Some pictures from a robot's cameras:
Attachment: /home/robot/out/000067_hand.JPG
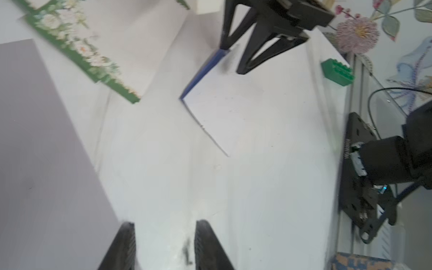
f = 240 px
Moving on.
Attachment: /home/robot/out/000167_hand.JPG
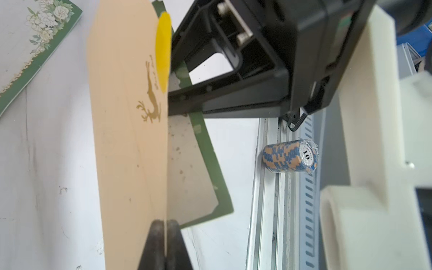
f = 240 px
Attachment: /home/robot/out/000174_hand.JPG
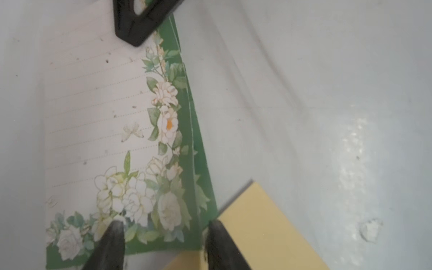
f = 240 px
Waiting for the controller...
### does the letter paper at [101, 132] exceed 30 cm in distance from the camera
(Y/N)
N

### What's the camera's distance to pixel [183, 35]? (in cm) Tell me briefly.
Maybe 13.7 cm.

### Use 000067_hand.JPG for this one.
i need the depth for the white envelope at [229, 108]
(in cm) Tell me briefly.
Estimated at 31.5 cm.

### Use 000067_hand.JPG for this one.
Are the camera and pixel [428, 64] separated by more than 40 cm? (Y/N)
Y

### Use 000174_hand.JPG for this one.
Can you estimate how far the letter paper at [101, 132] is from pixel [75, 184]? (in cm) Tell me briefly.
Looks like 2.8 cm.

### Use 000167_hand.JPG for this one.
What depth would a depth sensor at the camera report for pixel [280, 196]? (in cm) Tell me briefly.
Around 39.9 cm.

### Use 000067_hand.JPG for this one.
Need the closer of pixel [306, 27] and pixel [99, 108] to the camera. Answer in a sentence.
Pixel [99, 108] is closer to the camera.

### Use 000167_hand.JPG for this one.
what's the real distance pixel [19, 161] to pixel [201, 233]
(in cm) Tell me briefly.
~20.7 cm

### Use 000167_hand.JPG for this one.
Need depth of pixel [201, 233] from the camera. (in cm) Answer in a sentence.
That's 30.2 cm.

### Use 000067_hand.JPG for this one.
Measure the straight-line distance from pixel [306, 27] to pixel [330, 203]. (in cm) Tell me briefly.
About 24.6 cm.

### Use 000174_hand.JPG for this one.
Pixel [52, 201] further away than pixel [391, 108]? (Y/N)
N

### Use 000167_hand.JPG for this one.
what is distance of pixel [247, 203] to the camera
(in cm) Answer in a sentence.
I'd say 35.5 cm.

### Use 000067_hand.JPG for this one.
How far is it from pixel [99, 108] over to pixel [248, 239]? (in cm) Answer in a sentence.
It comes to 19.5 cm.

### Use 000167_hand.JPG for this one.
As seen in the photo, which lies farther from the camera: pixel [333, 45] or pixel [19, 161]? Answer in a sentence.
Pixel [19, 161] lies farther out.

